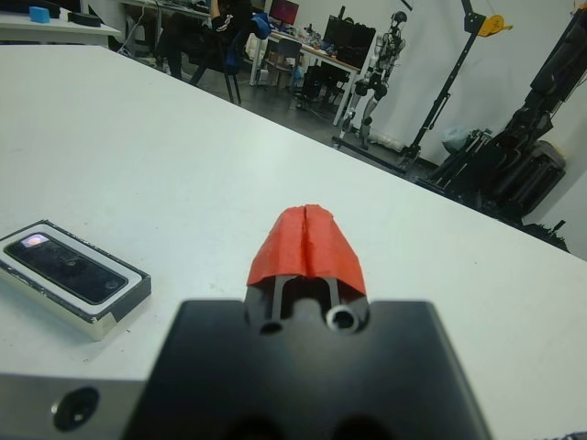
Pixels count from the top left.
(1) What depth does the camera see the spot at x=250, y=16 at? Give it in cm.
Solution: I'd estimate 227.9 centimetres.
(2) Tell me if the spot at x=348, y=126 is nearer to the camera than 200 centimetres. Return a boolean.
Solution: False
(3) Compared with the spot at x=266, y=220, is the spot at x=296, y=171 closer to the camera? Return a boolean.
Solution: False
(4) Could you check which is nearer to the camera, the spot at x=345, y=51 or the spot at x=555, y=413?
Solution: That's the spot at x=555, y=413.
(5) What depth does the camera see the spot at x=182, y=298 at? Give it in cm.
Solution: Roughly 22.2 centimetres.
